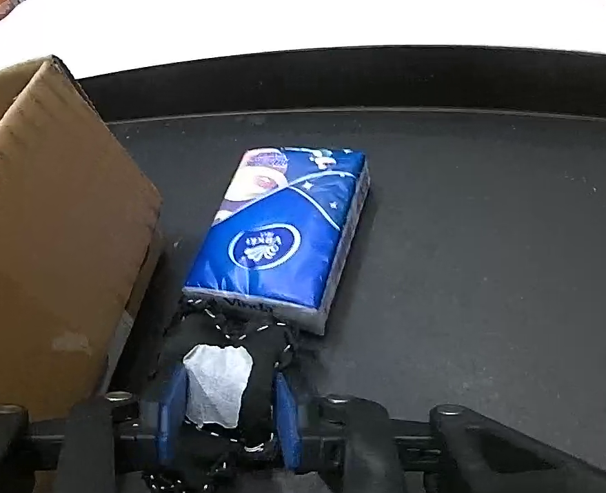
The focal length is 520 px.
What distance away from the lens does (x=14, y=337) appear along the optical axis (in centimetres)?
11.4

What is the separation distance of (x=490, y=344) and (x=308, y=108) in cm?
13.6

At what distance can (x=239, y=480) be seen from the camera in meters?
0.133

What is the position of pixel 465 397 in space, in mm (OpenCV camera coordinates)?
(47, 42, 138)

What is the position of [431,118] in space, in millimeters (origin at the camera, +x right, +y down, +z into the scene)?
(56, -54, 210)

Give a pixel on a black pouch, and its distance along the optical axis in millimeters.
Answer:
(218, 341), 139 millimeters

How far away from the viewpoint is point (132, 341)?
0.177 meters

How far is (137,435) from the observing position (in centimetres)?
9.4

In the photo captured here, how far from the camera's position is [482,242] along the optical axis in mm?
168

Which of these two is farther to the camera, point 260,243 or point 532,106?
point 532,106

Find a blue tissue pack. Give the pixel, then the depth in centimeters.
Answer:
[283, 224], 16.5 centimeters

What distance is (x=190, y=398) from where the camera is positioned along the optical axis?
0.424ft

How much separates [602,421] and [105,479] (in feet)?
0.421

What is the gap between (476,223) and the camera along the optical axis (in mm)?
173

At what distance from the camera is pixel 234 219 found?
0.172 metres

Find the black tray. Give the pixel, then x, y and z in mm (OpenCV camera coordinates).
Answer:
(528, 293), at (72, 14, 152)

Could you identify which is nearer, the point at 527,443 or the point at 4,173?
the point at 527,443

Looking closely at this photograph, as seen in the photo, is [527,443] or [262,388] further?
[262,388]

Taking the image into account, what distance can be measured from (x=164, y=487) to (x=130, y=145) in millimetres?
181

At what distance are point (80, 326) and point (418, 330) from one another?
0.332ft
